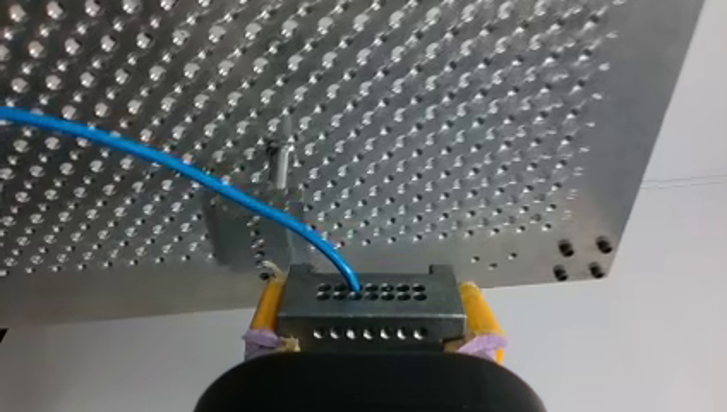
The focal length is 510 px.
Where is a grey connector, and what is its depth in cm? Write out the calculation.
Position in the image: (372, 320)
Edges: (278, 308), (463, 308)
Size in pixels = 463 - 278 = 185 px
Real size ≈ 4.2 cm
Distance = focal length * real size / size in pixels = 510 * 4.2 / 185 = 11.6 cm
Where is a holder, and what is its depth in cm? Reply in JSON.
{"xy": [232, 232], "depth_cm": 37.7}
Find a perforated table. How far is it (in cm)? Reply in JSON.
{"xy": [480, 129], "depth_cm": 32.8}
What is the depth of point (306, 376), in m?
0.081
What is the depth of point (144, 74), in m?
0.294
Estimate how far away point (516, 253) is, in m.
0.406
